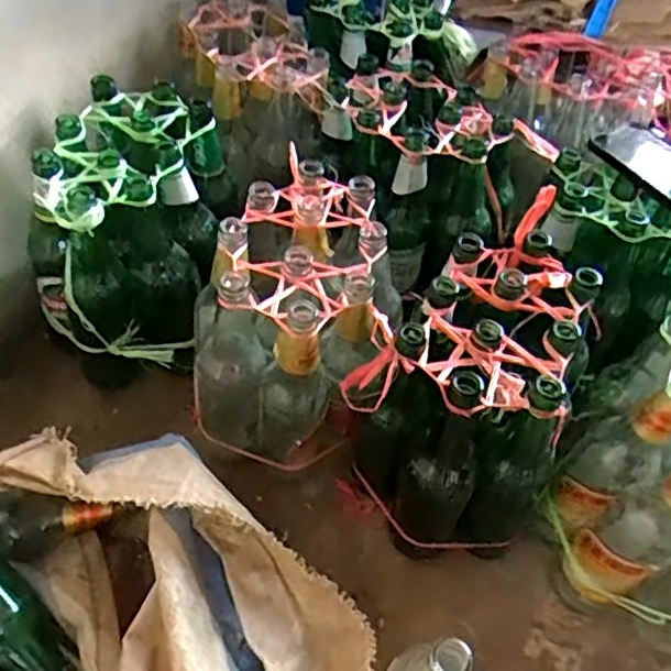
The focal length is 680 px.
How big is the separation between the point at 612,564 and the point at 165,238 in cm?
56.3

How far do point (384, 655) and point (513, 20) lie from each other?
36.20 inches

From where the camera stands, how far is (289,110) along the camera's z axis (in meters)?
0.953

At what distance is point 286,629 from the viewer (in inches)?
25.00

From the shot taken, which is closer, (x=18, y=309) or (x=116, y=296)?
(x=116, y=296)

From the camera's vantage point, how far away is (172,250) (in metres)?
0.770

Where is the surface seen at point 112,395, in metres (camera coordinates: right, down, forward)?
(-0.275, 0.074, 0.839)

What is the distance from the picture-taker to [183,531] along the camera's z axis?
2.037 ft

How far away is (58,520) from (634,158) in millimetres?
1396

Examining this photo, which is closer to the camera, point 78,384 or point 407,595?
point 407,595

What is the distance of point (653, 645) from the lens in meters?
0.693

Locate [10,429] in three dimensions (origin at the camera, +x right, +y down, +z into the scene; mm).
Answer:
(-391, 113, 819)

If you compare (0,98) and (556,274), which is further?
(0,98)

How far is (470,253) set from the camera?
2.214 ft

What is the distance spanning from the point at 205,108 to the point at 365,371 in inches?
15.08

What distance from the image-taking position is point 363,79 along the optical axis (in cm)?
90.8

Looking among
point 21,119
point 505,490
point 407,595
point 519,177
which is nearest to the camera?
point 505,490

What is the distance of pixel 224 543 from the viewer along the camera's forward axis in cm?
63.9

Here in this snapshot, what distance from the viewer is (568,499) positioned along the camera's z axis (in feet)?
2.264

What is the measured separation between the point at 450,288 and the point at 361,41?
0.562 meters

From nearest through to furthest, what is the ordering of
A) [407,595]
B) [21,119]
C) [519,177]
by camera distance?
[407,595], [21,119], [519,177]

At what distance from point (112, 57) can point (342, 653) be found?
78.9cm

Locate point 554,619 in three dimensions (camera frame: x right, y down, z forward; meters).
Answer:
(0.231, 0.300, 0.717)
